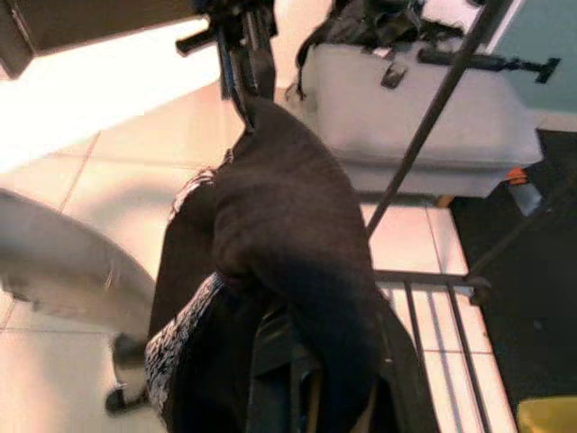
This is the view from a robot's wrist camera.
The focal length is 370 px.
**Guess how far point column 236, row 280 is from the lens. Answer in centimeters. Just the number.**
9.3

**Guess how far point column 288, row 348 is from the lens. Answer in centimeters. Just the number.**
6.8

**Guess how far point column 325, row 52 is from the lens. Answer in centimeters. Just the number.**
101.2

